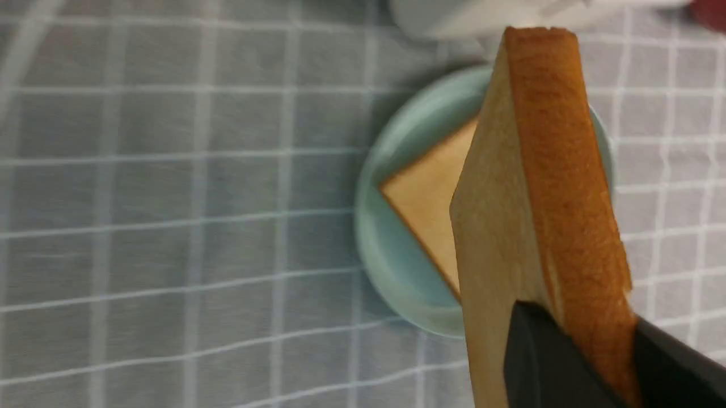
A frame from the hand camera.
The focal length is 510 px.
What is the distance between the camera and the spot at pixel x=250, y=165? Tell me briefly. From the lens, the spot at pixel x=250, y=165 is about 30.9 cm away.
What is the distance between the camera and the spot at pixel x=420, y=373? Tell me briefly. From the lens, the spot at pixel x=420, y=373 is about 34.7 cm away.
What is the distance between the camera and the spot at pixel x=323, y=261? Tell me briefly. From the lens, the spot at pixel x=323, y=261 is about 32.3 cm away.
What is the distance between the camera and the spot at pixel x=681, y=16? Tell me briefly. From the lens, the spot at pixel x=681, y=16 is about 39.7 cm away.
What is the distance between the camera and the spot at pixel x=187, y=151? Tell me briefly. From the lens, the spot at pixel x=187, y=151 is about 29.9 cm away.
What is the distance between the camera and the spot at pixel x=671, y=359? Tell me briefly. From the lens, the spot at pixel x=671, y=359 is about 9.0 cm away.
